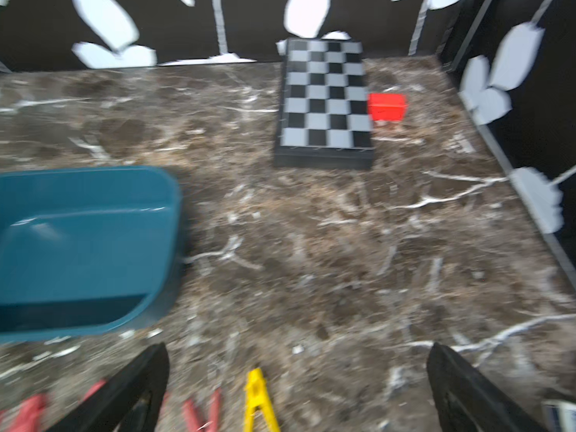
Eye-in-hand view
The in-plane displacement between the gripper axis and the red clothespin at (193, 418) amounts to 93 mm to the left and 173 mm down.
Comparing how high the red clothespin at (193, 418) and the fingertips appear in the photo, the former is lower.
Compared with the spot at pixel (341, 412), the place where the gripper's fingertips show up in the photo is higher.
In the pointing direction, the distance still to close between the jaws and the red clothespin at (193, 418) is 65 mm.
